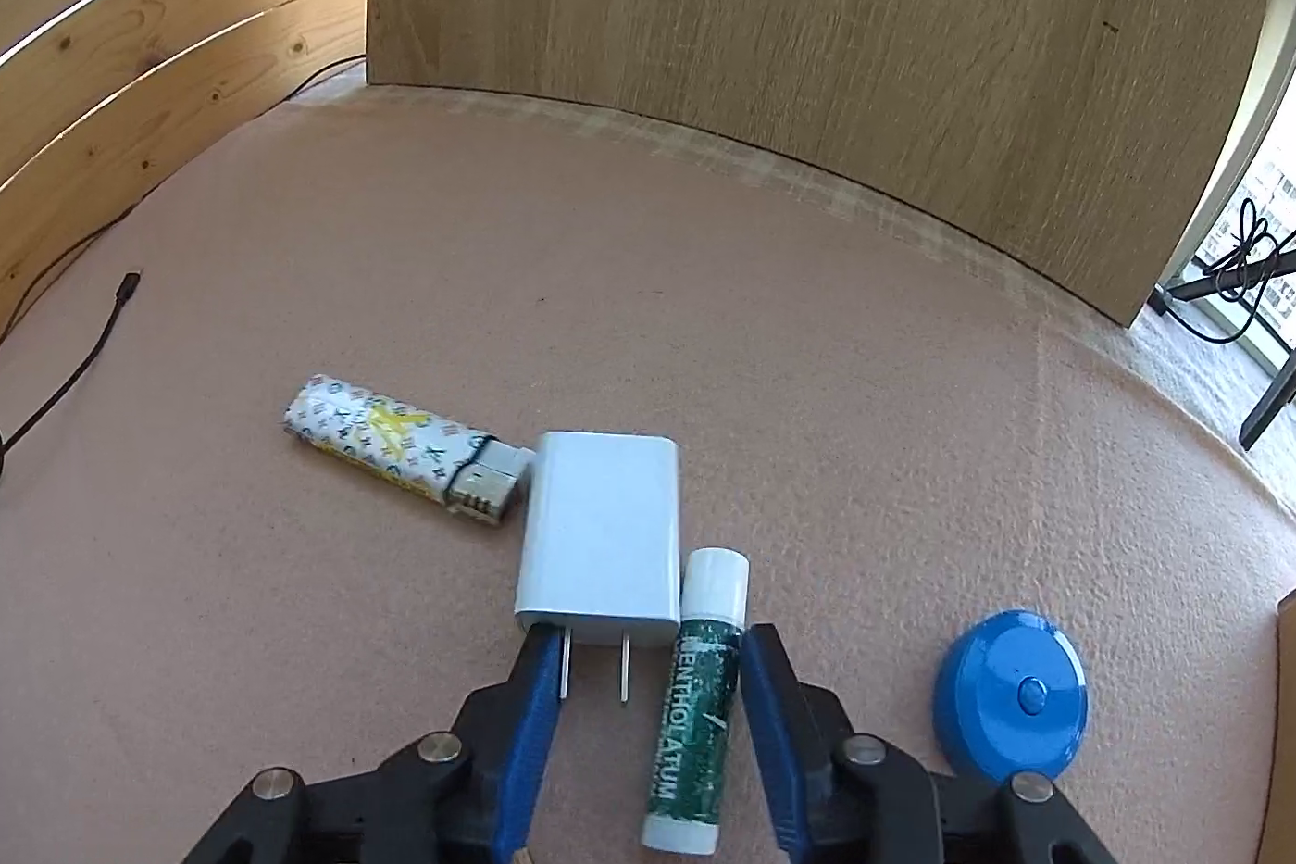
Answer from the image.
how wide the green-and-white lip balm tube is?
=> 1.4 cm
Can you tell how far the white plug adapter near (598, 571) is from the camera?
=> 11.6 cm
